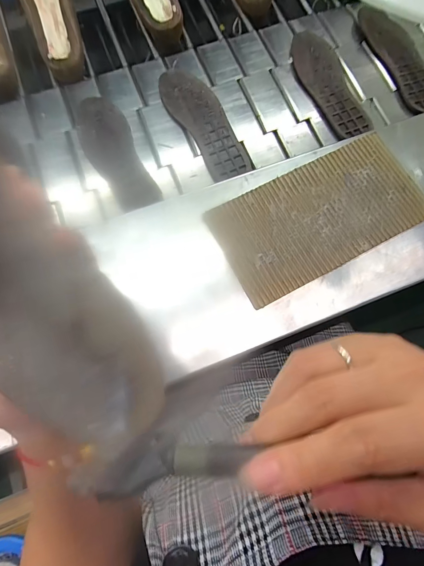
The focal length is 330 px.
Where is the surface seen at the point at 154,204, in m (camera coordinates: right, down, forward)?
(-0.088, -0.121, 0.511)

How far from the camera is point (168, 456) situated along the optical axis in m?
0.145

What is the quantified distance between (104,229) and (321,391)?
16.32 inches

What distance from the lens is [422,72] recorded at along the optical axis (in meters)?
0.602

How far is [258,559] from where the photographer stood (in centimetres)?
16.8

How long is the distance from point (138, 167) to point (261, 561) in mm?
532

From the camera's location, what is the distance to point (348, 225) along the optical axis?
47.9 centimetres

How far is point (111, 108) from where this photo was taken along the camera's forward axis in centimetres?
57.4

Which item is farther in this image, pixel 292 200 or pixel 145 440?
pixel 292 200

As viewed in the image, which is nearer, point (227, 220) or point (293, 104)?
point (227, 220)

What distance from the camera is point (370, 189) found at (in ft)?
1.625

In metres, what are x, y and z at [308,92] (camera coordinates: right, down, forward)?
(0.173, -0.340, 0.595)

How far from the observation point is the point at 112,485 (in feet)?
0.455

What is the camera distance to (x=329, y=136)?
22.37 inches

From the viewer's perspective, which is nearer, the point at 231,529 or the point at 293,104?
the point at 231,529

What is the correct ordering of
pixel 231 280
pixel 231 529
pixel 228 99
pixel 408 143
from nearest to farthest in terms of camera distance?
1. pixel 231 529
2. pixel 231 280
3. pixel 408 143
4. pixel 228 99

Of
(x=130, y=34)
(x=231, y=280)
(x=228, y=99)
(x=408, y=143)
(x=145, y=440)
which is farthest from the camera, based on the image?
(x=130, y=34)

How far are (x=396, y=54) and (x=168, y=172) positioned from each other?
19.14 inches

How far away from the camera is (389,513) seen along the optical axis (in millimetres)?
132

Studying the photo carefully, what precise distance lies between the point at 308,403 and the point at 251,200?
38.8cm

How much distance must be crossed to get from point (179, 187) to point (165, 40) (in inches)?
12.26

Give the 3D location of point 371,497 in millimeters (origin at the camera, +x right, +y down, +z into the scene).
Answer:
(64, 85, 133)

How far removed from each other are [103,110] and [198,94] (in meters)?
0.168
